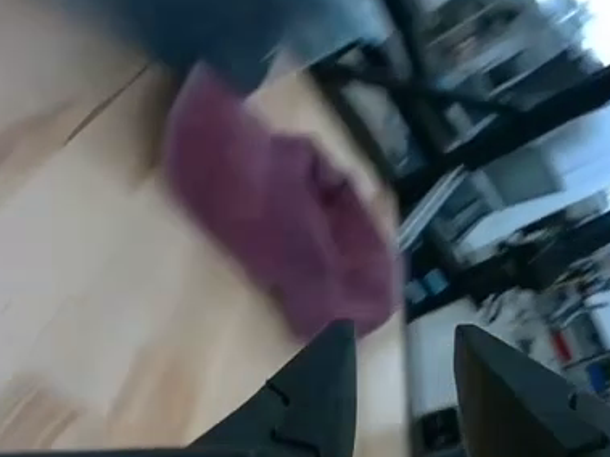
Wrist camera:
Can you measure the spot at pixel [498, 435] to the spot at pixel [12, 137], in centimetres? A rough figure will do. Reply in plain English.
Best guess: 31 cm.
Does the spot at pixel [448, 420] or the spot at pixel [493, 280] sit farther from the camera? Reply in plain English.
The farther one is the spot at pixel [493, 280].
does the maroon hat near [282, 201] sit closer to the lens than the spot at pixel [26, 343] does
No.
How much distance separates the camera from the spot at pixel [12, 137], in centimetres? A rough figure will do. Reply in plain English.
It's about 31 cm away.
Is the spot at pixel [443, 242] further away from the camera than the spot at pixel [280, 407]?
Yes.
What's the range from the camera to the spot at pixel [498, 435], in centimetres? A rough figure will do. Reply in plain English.
8 cm from the camera.
